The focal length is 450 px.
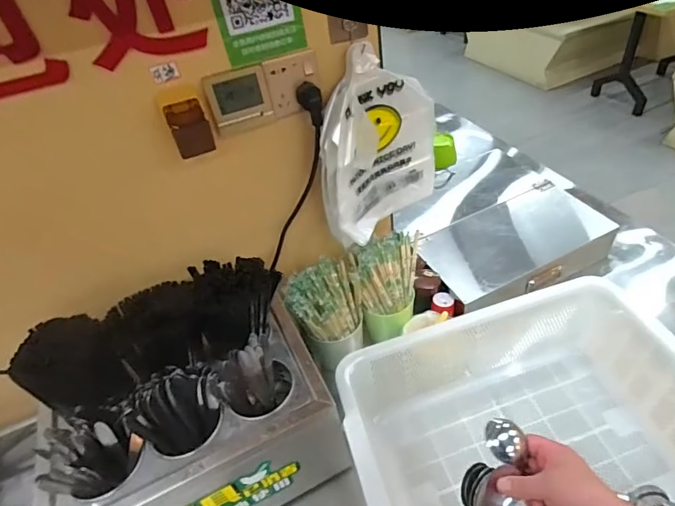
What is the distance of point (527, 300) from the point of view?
2.841 feet

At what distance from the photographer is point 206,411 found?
2.226 feet

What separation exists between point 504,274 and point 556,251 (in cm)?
15.7

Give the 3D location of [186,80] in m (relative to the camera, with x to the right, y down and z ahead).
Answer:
(-0.208, -0.240, 0.645)

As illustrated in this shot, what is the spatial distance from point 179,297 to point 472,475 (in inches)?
19.00

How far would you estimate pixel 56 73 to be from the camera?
0.59m

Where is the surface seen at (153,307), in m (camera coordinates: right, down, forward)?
(-0.275, 0.082, 0.702)

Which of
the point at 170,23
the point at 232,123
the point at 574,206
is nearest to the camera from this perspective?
the point at 170,23

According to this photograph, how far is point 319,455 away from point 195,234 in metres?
0.45

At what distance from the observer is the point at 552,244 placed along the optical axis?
3.496 ft

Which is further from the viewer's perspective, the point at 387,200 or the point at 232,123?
the point at 387,200

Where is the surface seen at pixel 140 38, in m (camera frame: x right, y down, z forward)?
(-0.251, -0.275, 0.600)

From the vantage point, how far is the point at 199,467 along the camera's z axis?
0.61 metres

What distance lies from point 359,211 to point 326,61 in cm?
26.9

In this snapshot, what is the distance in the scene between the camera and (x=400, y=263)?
89.2cm

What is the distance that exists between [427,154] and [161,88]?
482mm

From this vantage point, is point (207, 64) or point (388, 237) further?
point (388, 237)

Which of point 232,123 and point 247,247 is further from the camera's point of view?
point 247,247

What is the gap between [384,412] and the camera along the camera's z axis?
841mm

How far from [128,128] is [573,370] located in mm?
891

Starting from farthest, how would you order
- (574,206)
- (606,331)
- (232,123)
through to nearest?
(574,206)
(606,331)
(232,123)

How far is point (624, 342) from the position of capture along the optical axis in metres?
0.79

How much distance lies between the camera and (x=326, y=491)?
2.501ft
